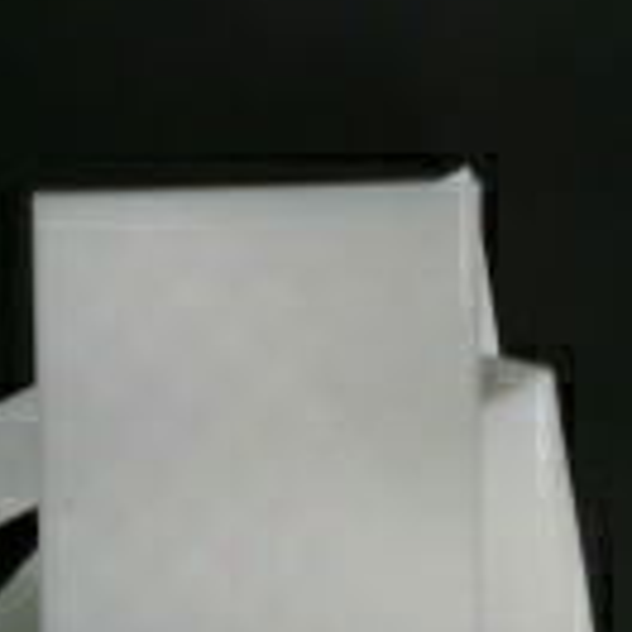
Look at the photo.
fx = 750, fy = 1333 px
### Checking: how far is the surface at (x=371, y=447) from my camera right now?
99 millimeters.

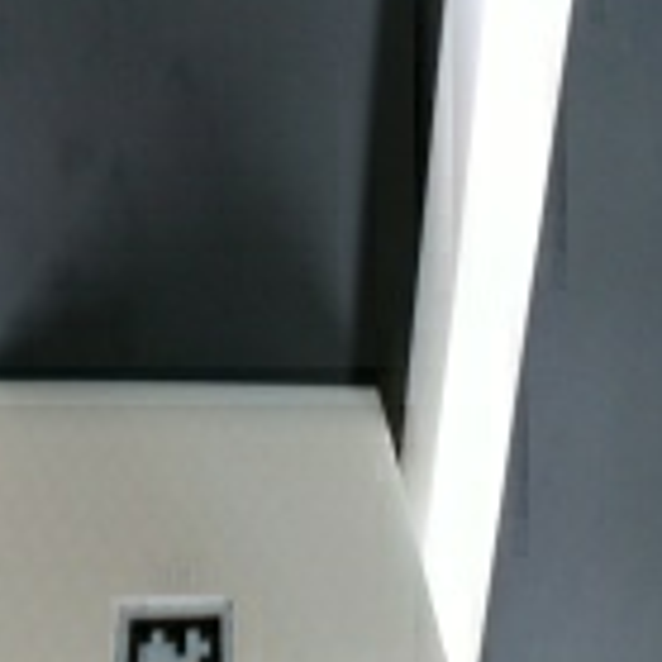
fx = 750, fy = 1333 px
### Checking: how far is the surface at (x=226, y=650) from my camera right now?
153 millimeters.

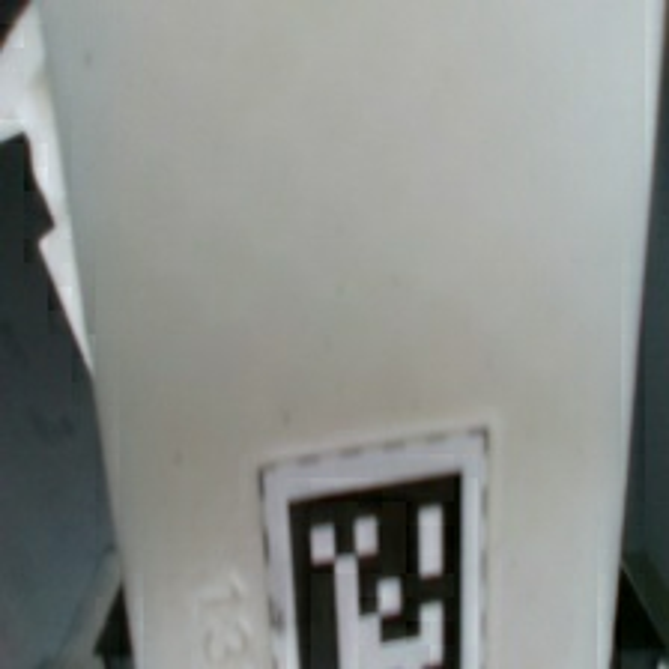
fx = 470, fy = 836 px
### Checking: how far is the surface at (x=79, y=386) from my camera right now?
222 millimeters.

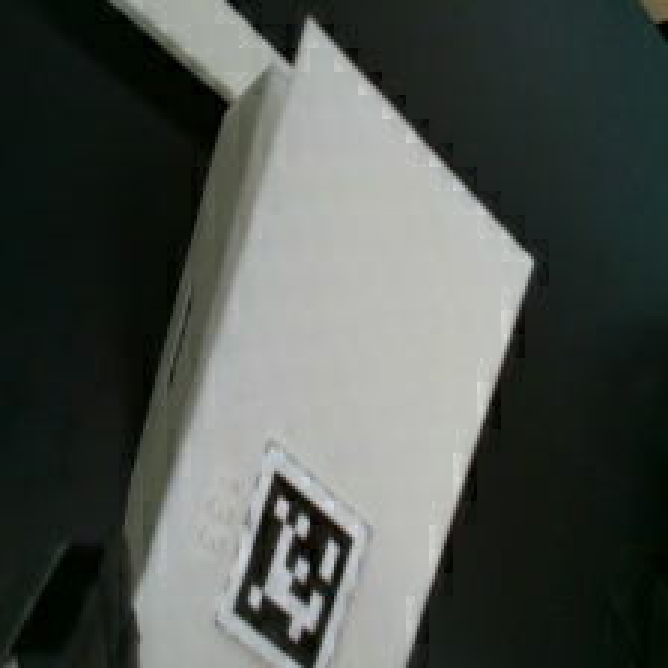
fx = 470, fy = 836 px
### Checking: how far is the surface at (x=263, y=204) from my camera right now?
95 millimeters.

